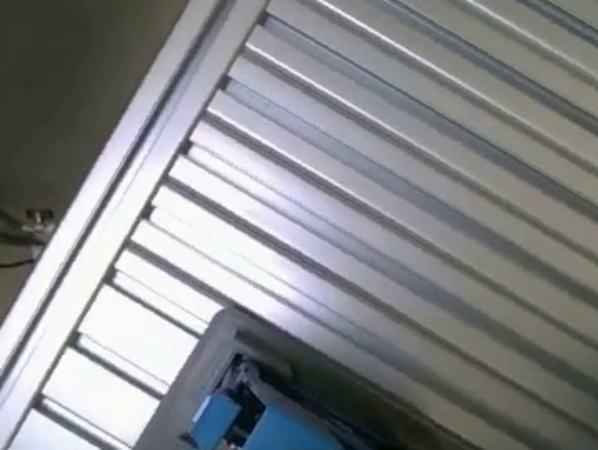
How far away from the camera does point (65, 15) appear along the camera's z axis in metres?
1.179

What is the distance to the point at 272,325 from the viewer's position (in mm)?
345

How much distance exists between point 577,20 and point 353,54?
11.9 cm

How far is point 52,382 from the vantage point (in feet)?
1.107

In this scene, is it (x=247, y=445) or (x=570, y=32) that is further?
(x=570, y=32)

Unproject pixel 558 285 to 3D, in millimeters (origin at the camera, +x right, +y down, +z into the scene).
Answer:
(137, 33, 354)

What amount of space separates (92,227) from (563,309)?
0.255 m

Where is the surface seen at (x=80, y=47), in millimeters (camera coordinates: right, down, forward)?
(-388, -314, 1174)

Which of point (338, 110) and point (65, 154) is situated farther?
point (65, 154)

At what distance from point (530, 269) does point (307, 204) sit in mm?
122

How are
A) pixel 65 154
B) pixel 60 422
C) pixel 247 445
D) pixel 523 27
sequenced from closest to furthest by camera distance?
pixel 247 445 → pixel 60 422 → pixel 523 27 → pixel 65 154

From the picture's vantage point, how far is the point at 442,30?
366 mm

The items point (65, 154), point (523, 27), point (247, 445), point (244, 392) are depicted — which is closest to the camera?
point (247, 445)

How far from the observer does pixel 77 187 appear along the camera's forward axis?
1.152m

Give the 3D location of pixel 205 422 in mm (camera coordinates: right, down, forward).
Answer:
(-27, 57, 183)

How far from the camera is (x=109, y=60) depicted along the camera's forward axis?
117.3cm

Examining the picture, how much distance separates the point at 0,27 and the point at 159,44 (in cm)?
28.8

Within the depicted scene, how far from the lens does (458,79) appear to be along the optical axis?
363 millimetres

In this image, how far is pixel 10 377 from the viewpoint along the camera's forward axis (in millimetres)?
339

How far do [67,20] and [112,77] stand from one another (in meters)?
0.131

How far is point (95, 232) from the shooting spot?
13.73 inches

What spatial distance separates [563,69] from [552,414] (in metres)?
0.182

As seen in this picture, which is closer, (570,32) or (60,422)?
(60,422)
